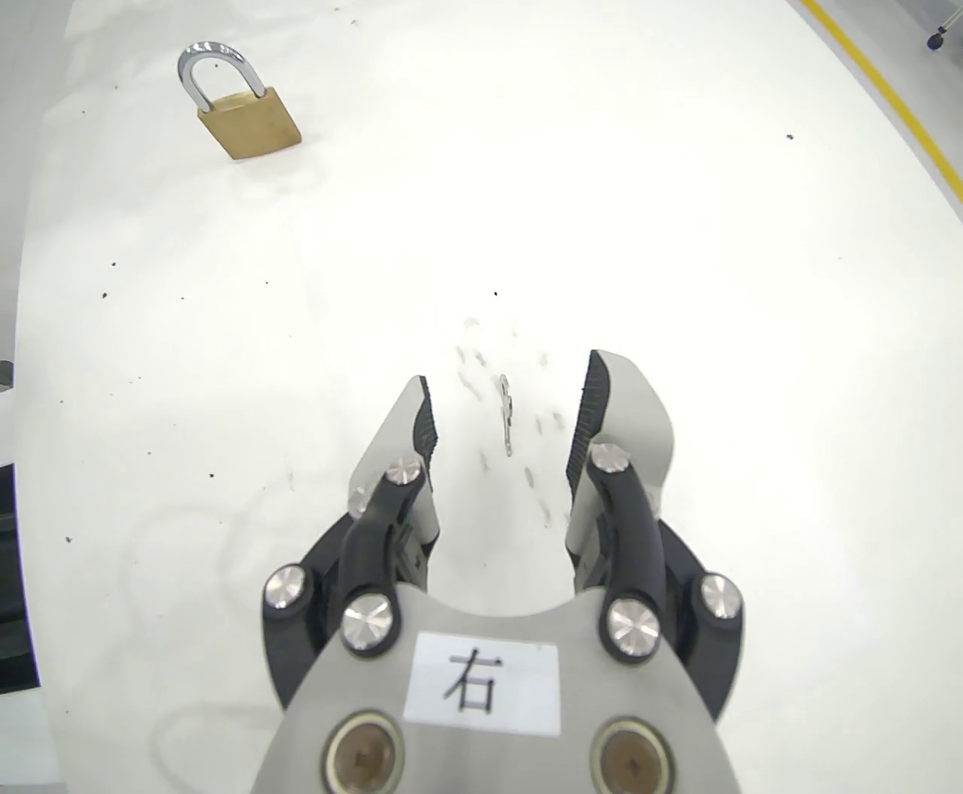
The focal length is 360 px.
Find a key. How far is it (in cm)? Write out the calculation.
Pixel: (506, 413)
Edge pixels: (503, 374), (511, 455)
Size in pixels = √((511 - 503)² + (455 - 374)²) = 81 px
Actual size ≈ 3.8 cm
Distance = focal length × actual size / size in pixels = 360 × 3.8 / 81 = 16.9 cm
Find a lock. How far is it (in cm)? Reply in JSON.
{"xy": [250, 129], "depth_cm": 20.0}
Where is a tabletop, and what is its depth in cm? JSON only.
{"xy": [677, 225], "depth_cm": 18.9}
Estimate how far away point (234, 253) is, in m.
0.200
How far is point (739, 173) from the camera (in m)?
0.197
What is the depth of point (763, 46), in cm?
22.5
